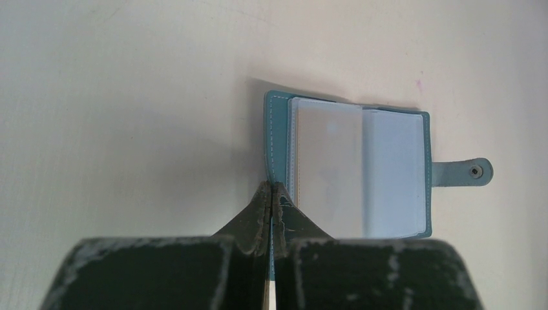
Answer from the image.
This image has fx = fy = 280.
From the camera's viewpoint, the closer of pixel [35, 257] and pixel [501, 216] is pixel [35, 257].
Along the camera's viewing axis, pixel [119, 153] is 130mm out.
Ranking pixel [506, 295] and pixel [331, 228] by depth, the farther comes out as pixel [506, 295].
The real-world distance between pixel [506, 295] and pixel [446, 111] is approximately 222mm.
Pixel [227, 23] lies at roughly 157mm from the camera.
